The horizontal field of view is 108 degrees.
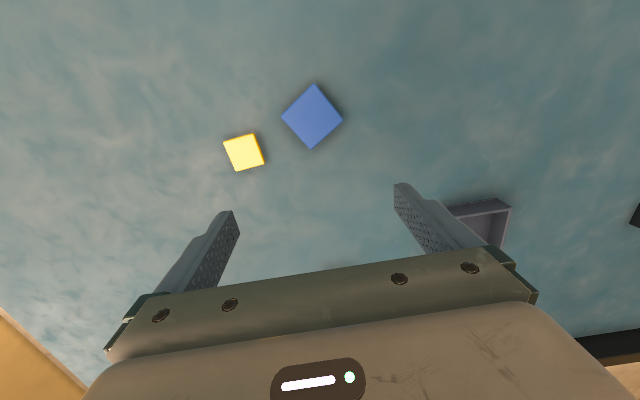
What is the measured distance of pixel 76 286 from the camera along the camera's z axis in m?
0.32

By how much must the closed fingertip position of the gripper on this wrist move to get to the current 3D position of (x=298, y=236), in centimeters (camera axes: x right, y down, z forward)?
(-2.4, 4.1, 14.2)

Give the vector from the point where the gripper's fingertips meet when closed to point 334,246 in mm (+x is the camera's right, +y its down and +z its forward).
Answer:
(23, 56, 153)

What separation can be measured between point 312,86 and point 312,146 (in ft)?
0.19

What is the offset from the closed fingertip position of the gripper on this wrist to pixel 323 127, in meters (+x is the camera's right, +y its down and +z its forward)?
(0.007, -0.081, 0.075)

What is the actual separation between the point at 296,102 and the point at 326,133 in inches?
1.65

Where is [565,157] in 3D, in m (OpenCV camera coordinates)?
(0.294, -0.051, 0.280)

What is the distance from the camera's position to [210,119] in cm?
23.8

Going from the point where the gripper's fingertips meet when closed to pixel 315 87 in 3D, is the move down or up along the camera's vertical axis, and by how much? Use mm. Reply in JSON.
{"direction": "up", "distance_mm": 113}

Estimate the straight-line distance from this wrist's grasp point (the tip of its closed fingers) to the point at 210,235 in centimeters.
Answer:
6.8

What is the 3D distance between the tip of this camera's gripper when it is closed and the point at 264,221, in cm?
14.7

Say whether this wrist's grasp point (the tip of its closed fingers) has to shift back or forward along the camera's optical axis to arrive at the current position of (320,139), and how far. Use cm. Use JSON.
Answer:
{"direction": "forward", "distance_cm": 8.0}

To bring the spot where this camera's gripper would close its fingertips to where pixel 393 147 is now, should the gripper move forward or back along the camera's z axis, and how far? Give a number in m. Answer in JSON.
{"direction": "forward", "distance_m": 0.098}

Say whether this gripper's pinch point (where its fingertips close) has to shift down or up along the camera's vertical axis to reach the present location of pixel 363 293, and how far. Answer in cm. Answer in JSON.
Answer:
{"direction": "down", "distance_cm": 2.0}

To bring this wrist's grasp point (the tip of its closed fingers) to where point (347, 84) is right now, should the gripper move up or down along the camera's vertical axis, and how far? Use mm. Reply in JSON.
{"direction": "up", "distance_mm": 121}

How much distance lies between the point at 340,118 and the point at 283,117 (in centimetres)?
5.7

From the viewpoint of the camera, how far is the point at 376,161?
268 millimetres

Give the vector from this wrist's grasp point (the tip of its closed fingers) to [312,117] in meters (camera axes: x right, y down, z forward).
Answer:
(-0.004, -0.089, 0.070)

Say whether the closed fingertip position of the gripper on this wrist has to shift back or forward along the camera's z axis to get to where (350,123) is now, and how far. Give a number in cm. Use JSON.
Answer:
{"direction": "forward", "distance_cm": 8.4}

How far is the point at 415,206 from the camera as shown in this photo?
128 mm
